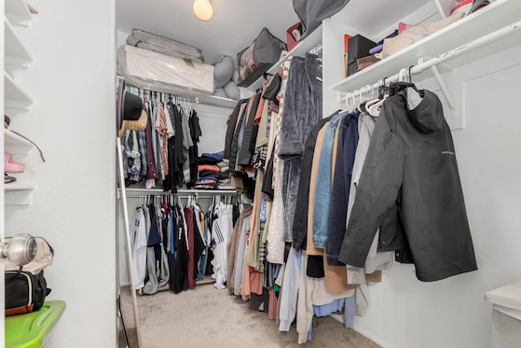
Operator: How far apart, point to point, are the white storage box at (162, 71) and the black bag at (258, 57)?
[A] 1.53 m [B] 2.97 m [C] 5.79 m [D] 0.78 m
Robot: [D]
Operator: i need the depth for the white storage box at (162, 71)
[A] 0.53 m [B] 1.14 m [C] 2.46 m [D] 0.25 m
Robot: [C]
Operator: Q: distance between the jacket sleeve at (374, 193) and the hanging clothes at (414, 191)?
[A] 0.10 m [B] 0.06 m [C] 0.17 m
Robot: [C]
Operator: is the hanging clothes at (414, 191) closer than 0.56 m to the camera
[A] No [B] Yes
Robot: [A]
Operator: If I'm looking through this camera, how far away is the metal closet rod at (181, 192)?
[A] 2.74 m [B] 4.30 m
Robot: [A]
